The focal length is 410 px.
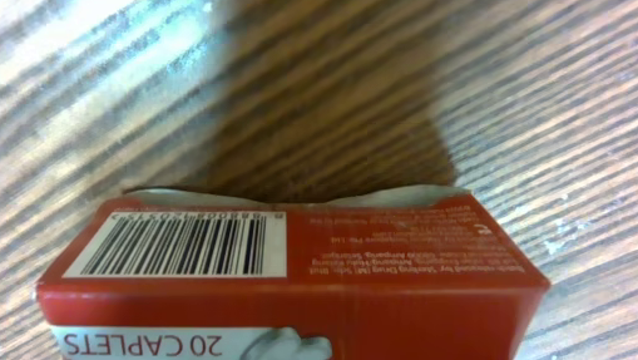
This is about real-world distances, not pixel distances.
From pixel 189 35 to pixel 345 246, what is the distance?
4.3 centimetres

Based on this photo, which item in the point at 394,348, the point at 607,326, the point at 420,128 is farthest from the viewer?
the point at 607,326

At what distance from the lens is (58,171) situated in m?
0.075

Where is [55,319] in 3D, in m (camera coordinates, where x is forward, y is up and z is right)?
(0.052, -0.019, -0.036)

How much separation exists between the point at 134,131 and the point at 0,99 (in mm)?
24

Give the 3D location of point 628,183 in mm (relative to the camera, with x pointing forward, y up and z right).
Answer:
(89, -1, 63)

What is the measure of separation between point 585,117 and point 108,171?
92 mm

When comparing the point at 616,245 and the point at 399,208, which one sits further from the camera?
the point at 616,245

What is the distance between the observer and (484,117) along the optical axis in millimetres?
79

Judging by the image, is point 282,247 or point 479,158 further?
point 479,158

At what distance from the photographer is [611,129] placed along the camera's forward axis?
3.25 inches

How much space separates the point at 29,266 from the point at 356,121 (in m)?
0.078

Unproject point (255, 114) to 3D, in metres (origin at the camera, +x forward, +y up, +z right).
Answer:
(0.074, 0.012, -0.012)

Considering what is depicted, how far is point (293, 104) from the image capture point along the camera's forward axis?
2.91 inches

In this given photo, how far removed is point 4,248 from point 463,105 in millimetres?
99

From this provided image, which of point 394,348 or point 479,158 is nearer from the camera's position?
point 394,348

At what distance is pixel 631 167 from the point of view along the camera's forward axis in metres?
0.087

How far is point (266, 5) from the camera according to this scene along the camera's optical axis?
0.066m

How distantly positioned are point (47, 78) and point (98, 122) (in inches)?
0.43

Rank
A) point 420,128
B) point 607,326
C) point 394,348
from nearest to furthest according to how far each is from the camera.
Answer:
point 394,348 < point 420,128 < point 607,326

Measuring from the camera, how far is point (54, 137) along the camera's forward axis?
7.2cm

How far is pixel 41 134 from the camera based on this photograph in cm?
7.2

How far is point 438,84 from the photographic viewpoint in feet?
0.246
